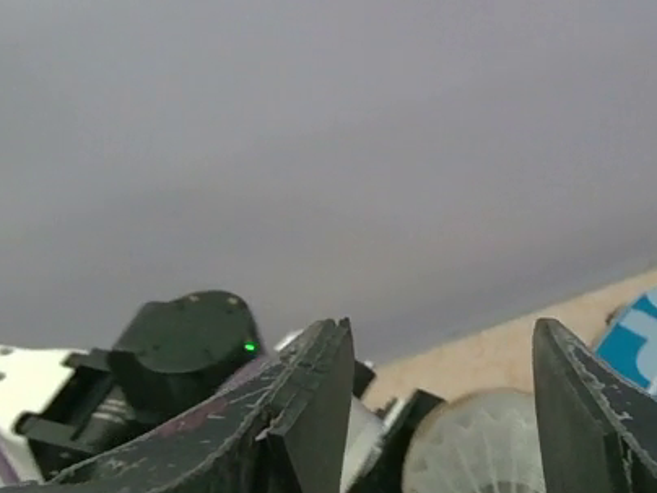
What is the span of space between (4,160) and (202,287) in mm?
229

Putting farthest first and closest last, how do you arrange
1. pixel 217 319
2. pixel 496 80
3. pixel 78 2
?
pixel 496 80, pixel 78 2, pixel 217 319

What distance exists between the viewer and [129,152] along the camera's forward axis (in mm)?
720

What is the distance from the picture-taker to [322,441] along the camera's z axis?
0.398 feet

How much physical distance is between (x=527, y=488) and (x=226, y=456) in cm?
19.6

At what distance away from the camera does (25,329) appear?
2.692 feet

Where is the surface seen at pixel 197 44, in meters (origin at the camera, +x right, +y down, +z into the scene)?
(-0.116, -0.184, 0.668)

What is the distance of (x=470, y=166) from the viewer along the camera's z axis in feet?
2.52

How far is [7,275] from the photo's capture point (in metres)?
0.78

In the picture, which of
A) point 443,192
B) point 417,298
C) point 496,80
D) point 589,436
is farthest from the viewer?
point 417,298

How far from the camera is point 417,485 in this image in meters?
0.23

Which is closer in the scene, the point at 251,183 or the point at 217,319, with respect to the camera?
the point at 217,319

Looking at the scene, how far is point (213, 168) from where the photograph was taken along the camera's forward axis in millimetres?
737

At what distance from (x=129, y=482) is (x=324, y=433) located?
56 millimetres

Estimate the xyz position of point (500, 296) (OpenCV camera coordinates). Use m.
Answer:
(0.219, 0.064, 0.875)

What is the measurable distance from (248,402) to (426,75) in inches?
25.37

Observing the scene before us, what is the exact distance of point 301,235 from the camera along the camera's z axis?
0.79 m

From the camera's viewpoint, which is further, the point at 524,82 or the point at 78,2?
the point at 524,82

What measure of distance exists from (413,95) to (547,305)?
0.34m

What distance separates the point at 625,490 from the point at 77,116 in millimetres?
691

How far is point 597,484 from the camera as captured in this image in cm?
8.4

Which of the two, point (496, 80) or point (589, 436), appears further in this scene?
point (496, 80)

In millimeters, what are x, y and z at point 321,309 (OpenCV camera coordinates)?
(-5, 74, 843)
